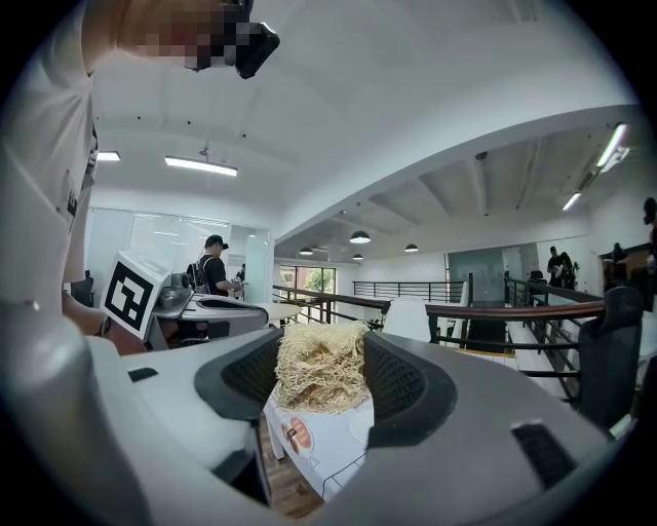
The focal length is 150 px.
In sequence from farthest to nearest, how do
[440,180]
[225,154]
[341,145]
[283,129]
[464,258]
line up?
[464,258]
[440,180]
[225,154]
[283,129]
[341,145]

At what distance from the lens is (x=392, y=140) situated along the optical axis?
1274mm

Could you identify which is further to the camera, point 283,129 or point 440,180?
point 440,180

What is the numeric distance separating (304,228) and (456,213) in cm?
572.3

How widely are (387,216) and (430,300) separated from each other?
13.308ft

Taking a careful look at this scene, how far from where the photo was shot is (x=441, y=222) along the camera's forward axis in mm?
5337

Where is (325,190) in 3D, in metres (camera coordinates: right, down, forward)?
(0.010, -1.024, 2.208)

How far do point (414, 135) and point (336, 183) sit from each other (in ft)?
3.759

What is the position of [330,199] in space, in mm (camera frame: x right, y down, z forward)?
(66, -827, 2083)

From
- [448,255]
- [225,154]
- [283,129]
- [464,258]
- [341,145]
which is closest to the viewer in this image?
[341,145]

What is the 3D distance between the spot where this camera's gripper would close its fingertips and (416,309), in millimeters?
617

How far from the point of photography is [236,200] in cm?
332.1

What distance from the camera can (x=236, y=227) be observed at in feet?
11.140

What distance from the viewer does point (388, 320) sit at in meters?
0.632

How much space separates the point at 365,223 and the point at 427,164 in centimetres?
509.4

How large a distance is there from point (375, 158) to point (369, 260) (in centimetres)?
699.6

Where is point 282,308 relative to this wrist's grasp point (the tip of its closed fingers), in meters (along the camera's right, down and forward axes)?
(-0.605, 0.660, 2.044)

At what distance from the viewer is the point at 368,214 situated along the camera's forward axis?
543.9 centimetres

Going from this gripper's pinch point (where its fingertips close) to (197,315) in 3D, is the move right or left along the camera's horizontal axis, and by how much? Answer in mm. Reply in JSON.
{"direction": "left", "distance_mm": 129}

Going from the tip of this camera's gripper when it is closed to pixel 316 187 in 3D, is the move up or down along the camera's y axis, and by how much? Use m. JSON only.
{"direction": "up", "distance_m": 1.252}

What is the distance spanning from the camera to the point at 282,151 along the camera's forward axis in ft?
9.029

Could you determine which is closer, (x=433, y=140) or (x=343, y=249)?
(x=433, y=140)

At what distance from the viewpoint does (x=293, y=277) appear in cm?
700.7

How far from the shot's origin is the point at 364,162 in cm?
157.8

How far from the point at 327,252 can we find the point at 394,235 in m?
3.300

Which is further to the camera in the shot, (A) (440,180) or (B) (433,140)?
(A) (440,180)

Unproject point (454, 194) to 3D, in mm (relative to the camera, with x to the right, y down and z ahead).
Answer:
(3905, -1957, 3724)
